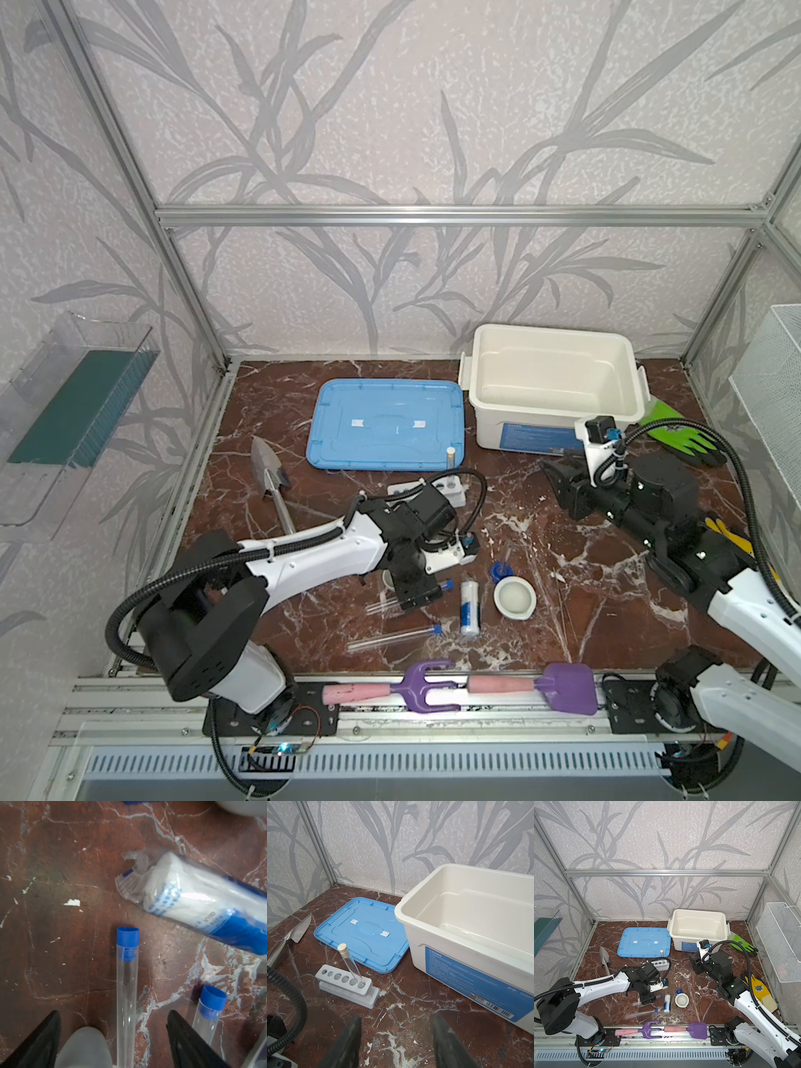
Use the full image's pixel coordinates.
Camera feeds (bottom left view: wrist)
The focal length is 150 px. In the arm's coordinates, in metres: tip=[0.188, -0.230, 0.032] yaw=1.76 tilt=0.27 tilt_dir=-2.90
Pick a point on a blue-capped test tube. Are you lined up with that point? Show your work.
Blue-capped test tube: at (127, 986)
Where the gripper would land: (113, 994)
Gap right in the image ≈ 0.011 m
Gap up in the image ≈ 0.008 m
Image right, in the arm's axes = (cos(yaw), sin(yaw)) = (cos(1.76), sin(1.76)) = (-0.188, 0.982)
Image up, in the arm's axes = (-sin(yaw), cos(yaw)) = (-0.982, -0.188)
Move = gap right * image right + gap up * image up = 0.011 * (-0.188, 0.982) + 0.008 * (-0.982, -0.188) = (-0.010, 0.009) m
New position = tip + move = (0.188, -0.230) + (-0.010, 0.009) = (0.178, -0.221) m
Distance to move = sqrt((-0.010)^2 + 0.009^2) = 0.013 m
Lined up (within 0.02 m)? 0.013 < 0.02, so yes
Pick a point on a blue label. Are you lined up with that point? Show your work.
Blue label: at (253, 933)
Where the gripper would land: (113, 994)
Gap right in the image ≈ 0.072 m
Gap up in the image ≈ 0.052 m
Image right, in the arm's axes = (cos(yaw), sin(yaw)) = (cos(1.76), sin(1.76)) = (-0.188, 0.982)
Image up, in the arm's axes = (-sin(yaw), cos(yaw)) = (-0.982, -0.188)
Move = gap right * image right + gap up * image up = 0.072 * (-0.188, 0.982) + 0.052 * (-0.982, -0.188) = (-0.065, 0.061) m
New position = tip + move = (0.188, -0.230) + (-0.065, 0.061) = (0.123, -0.169) m
Distance to move = sqrt((-0.065)^2 + 0.061^2) = 0.089 m
Lined up (within 0.02 m)? 0.089 >= 0.02, so no
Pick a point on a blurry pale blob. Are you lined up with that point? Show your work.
Blurry pale blob: at (84, 1046)
Where the gripper would land: (113, 994)
Gap right in the image ≈ -0.020 m
Gap up in the image ≈ -0.022 m
Image right, in the arm's axes = (cos(yaw), sin(yaw)) = (cos(1.76), sin(1.76)) = (-0.188, 0.982)
Image up, in the arm's axes = (-sin(yaw), cos(yaw)) = (-0.982, -0.188)
Move = gap right * image right + gap up * image up = -0.020 * (-0.188, 0.982) + (-0.022) * (-0.982, -0.188) = (0.025, -0.016) m
New position = tip + move = (0.188, -0.230) + (0.025, -0.016) = (0.213, -0.246) m
Distance to move = sqrt(0.025^2 + (-0.016)^2) = 0.030 m
Lined up (within 0.02 m)? 0.030 >= 0.02, so no
